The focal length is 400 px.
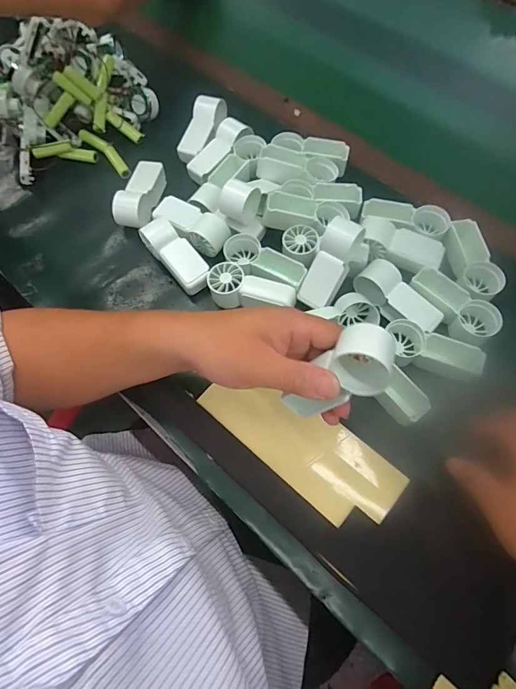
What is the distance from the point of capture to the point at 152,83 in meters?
0.533

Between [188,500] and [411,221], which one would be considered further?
[411,221]

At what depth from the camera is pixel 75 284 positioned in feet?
1.746

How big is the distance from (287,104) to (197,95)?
0.126 m

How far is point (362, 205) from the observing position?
44.9cm

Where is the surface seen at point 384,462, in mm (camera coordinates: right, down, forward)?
(117, 109, 369)

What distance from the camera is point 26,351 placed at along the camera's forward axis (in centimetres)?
33.7

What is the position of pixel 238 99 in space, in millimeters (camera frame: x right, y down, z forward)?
(-26, -330, 536)

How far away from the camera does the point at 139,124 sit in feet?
1.761

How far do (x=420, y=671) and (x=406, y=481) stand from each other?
0.141 m

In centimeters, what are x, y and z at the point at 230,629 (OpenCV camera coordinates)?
(-2.2, 22.6, 31.6)

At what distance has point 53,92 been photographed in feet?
1.781

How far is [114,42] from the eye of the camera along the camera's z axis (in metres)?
0.564

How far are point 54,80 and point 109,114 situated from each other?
76 mm

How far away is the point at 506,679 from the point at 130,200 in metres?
0.556

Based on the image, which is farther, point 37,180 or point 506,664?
point 37,180

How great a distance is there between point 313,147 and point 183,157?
16.4 centimetres

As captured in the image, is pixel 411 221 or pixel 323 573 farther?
pixel 411 221

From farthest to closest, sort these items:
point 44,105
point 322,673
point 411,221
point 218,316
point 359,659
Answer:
point 359,659 → point 44,105 → point 322,673 → point 411,221 → point 218,316

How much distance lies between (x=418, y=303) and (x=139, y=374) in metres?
0.279

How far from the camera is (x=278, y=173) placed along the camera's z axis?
0.467m

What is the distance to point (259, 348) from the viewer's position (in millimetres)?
276

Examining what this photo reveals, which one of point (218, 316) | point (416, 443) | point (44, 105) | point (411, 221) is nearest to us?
point (218, 316)
